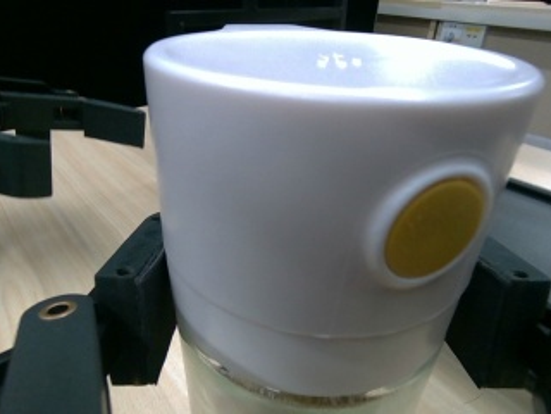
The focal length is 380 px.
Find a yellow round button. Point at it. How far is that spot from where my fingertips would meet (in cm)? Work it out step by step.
Where the fingertips would meet: pixel (295, 229), depth ≈ 11.2 cm
Yellow round button: pixel (433, 232), depth ≈ 5.5 cm
Ahead = object depth - fingertip depth = 5.5 - 11.2 = -5.7 cm
Right of the fingertips ≈ 1.6 cm
Down from the fingertips ≈ -0.3 cm
Distance = sqrt(ahead^2 + right^2 + down^2) = sqrt((-5.7)^2 + 1.6^2 + (-0.3)^2) = 5.9 cm
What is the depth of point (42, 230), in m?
0.299
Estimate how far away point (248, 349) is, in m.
0.066
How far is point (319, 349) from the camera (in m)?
0.063
